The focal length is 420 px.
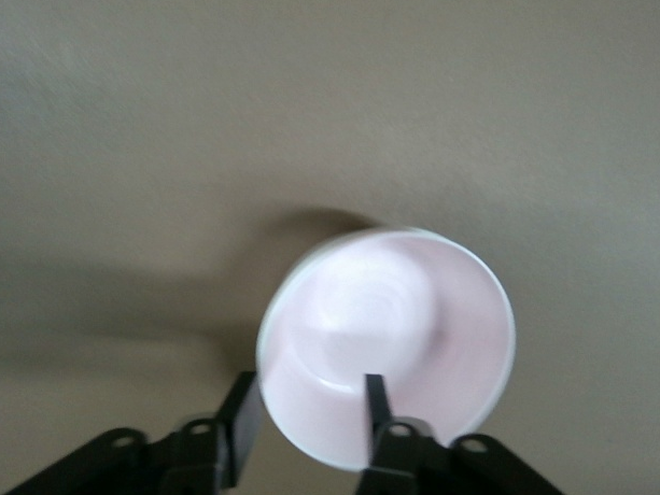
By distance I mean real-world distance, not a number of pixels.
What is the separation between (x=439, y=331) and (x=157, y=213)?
15.8 cm

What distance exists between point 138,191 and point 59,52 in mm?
64

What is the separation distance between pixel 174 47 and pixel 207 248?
92 mm

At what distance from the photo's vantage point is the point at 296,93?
0.20 meters

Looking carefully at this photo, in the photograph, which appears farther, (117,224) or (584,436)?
(584,436)

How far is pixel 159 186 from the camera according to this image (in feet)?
0.65

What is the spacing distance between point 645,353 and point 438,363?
0.17 m

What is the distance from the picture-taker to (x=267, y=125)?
0.660 ft

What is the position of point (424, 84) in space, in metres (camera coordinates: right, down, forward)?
(0.048, -0.083, 0.212)

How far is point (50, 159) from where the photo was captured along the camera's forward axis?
0.19 meters

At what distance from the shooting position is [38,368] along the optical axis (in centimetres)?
20.4

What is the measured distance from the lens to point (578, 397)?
282 millimetres

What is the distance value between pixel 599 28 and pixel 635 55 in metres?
0.03

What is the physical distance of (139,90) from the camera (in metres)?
0.19

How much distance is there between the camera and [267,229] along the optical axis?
21.2cm

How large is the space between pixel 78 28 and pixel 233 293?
134 millimetres

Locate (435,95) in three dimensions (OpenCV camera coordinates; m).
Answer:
(0.054, -0.078, 0.215)

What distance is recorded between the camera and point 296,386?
20.3 cm

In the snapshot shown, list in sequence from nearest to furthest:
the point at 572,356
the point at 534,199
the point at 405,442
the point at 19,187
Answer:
1. the point at 405,442
2. the point at 19,187
3. the point at 534,199
4. the point at 572,356

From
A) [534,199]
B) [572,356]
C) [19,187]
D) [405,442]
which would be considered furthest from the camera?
[572,356]

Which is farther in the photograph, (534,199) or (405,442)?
(534,199)

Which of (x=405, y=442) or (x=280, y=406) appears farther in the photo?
(x=280, y=406)

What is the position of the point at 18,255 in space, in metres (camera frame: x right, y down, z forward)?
(-0.142, 0.004, 0.192)
